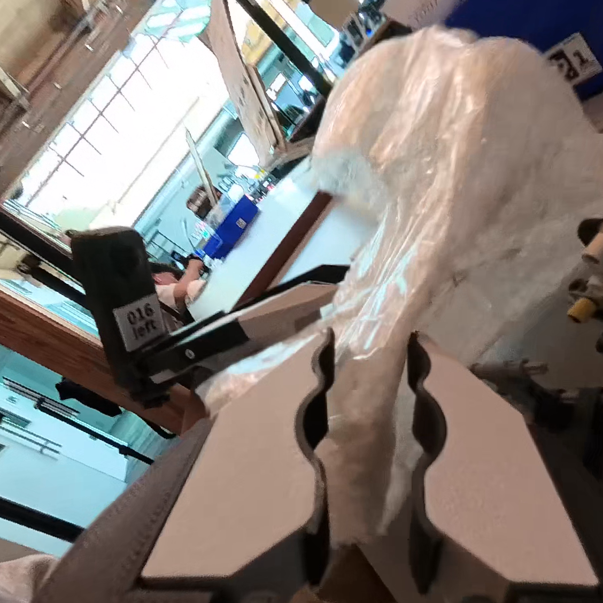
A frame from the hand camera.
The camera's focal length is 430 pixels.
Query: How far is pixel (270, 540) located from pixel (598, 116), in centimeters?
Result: Roughly 32.2 centimeters in a straight line.
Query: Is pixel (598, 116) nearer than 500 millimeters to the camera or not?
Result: yep
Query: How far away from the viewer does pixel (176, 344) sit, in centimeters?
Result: Roughly 28.3 centimeters.
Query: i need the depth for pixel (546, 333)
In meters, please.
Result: It's about 0.189 meters away.
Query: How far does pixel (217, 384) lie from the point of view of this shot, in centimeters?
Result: Approximately 20.9 centimeters.
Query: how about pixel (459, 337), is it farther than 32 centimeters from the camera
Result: nope
